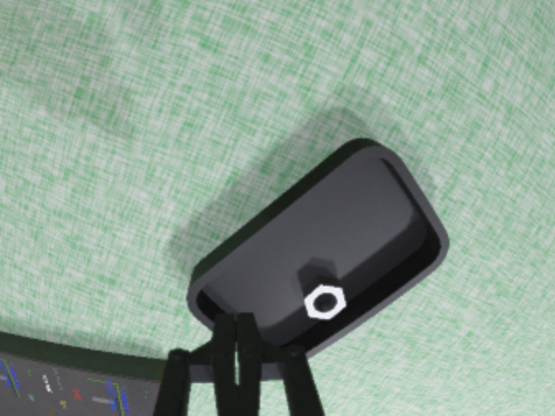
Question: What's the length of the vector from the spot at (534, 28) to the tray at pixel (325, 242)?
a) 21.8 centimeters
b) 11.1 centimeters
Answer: a)

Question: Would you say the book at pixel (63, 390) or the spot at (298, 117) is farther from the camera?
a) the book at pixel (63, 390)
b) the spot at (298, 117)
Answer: a)

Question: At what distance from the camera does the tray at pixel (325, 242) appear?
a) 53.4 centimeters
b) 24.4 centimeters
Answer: b)

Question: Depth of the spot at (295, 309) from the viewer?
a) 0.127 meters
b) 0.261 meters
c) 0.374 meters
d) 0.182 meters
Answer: b)

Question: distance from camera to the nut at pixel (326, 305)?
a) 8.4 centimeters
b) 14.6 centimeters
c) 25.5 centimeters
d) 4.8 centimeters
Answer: c)

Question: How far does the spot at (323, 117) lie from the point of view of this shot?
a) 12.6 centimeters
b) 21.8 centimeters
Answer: b)

